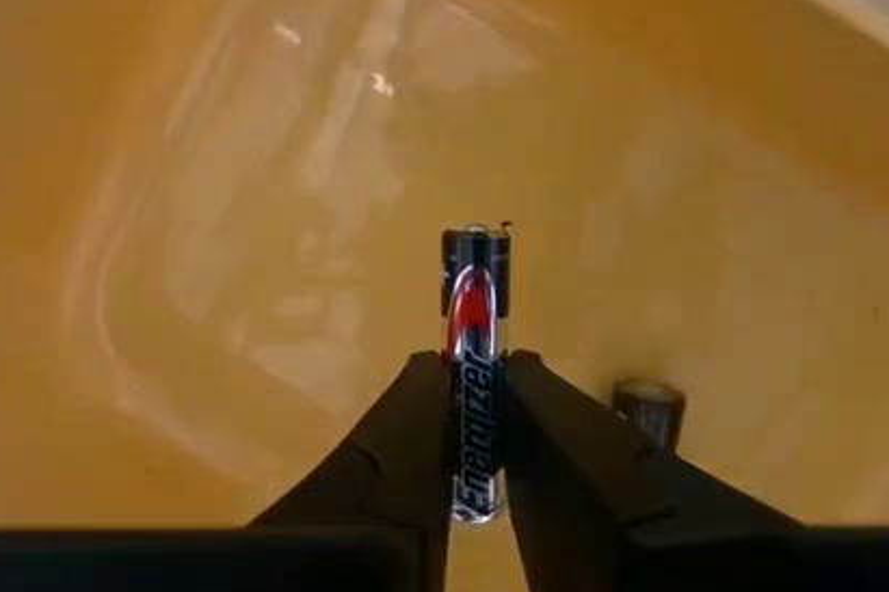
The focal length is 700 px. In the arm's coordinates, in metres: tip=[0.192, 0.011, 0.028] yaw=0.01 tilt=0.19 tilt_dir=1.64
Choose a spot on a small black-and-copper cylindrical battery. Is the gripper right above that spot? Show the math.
Small black-and-copper cylindrical battery: at (647, 402)
Spot straight below the gripper: (461, 333)
Offset right in the picture ~ 0.038 m
Offset up in the picture ~ -0.012 m
Picture right, in the arm's axes = (cos(yaw), sin(yaw)) = (cos(0.01), sin(0.01)) = (1.000, 0.010)
Picture up, in the arm's axes = (-sin(yaw), cos(yaw)) = (-0.010, 1.000)
Move = offset right * picture right + offset up * picture up = 0.038 * (1.000, 0.010) + (-0.012) * (-0.010, 1.000) = (0.038, -0.012) m
Target = tip + move = (0.192, 0.011) + (0.038, -0.012) = (0.230, -0.001) m
Length of the move = sqrt(0.038**2 + (-0.012)**2) = 0.040 m
Lined up (within 0.02 m)? 0.040 >= 0.02, so no
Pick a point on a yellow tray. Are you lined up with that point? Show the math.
Yellow tray: at (81, 305)
Spot straight below the gripper: (461, 333)
Offset right in the picture ~ -0.079 m
Offset up in the picture ~ 0.007 m
Picture right, in the arm's axes = (cos(yaw), sin(yaw)) = (cos(0.01), sin(0.01)) = (1.000, 0.010)
Picture up, in the arm's axes = (-sin(yaw), cos(yaw)) = (-0.010, 1.000)
Move = offset right * picture right + offset up * picture up = -0.079 * (1.000, 0.010) + 0.007 * (-0.010, 1.000) = (-0.079, 0.006) m
Target = tip + move = (0.192, 0.011) + (-0.079, 0.006) = (0.113, 0.017) m
Length of the move = sqrt((-0.079)**2 + 0.006**2) = 0.079 m
Lined up (within 0.02 m)? 0.079 >= 0.02, so no
